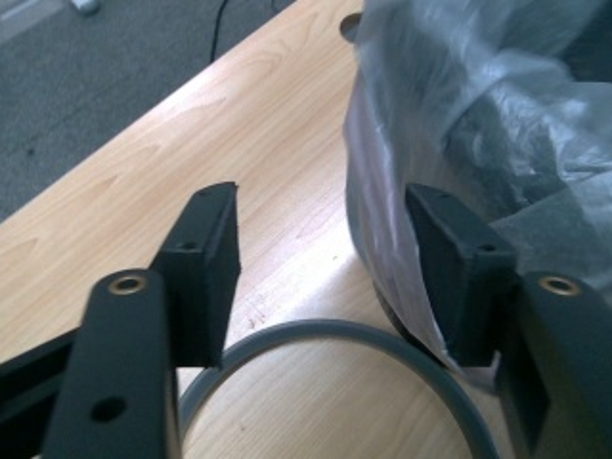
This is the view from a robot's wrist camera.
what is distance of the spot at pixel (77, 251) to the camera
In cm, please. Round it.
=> It's about 37 cm away.
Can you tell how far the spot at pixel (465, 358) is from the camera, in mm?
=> Depth: 83 mm.
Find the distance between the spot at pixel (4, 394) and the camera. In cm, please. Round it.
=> Somewhere near 7 cm.
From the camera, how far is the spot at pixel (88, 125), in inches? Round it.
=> It's 47 in away.
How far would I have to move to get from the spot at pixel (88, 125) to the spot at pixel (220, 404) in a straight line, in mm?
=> Estimated: 1120 mm.
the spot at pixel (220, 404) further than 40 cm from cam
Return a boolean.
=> false
